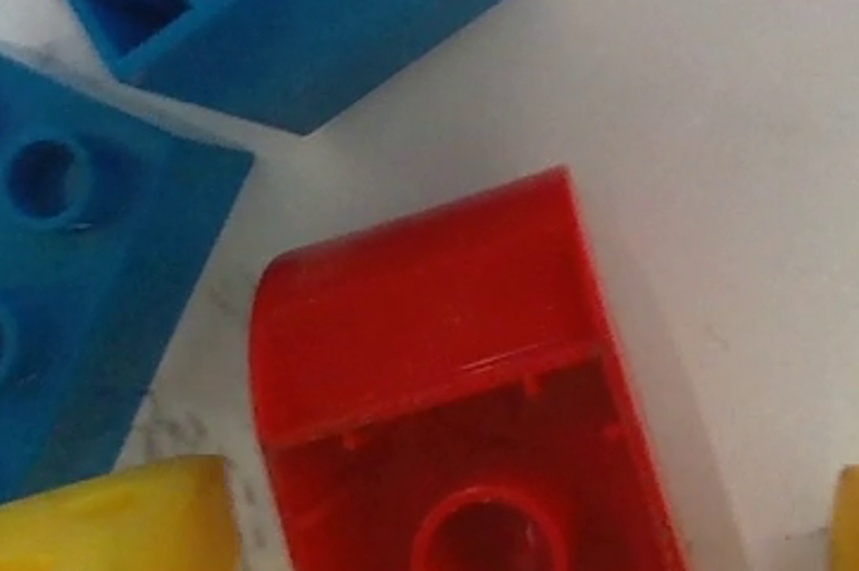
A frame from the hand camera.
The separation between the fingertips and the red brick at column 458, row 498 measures 1.8 cm.
